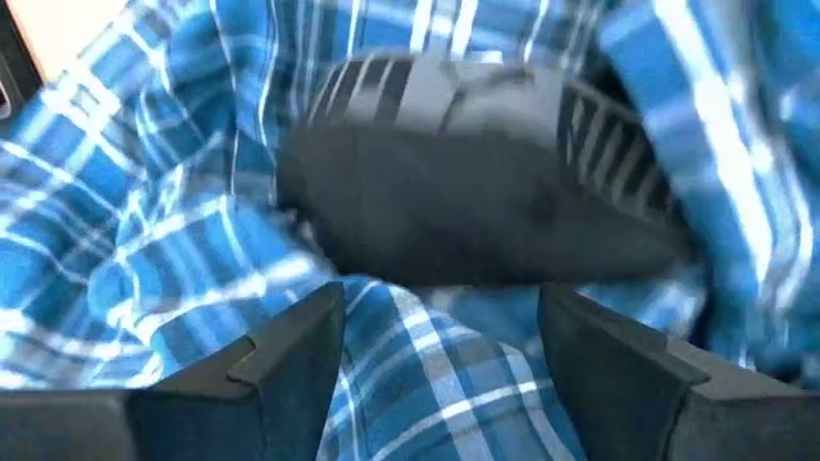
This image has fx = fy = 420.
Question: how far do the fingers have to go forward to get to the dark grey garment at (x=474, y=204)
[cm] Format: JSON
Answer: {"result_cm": 1.8}

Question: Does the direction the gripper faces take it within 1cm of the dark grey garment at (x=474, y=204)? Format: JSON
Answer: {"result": false}

